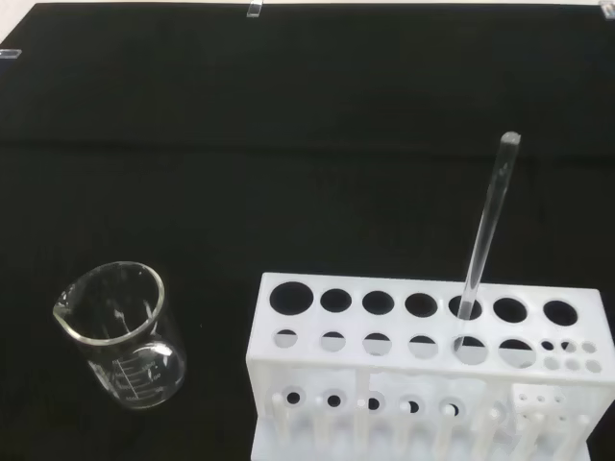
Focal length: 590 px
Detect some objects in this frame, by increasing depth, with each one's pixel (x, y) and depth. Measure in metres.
glass stirring rod: [509, 143]; 0.256 m
white test tube rack: [339, 368]; 0.368 m
clear glass beaker: [117, 314]; 0.434 m
clear plastic clip: [5, 54]; 0.809 m

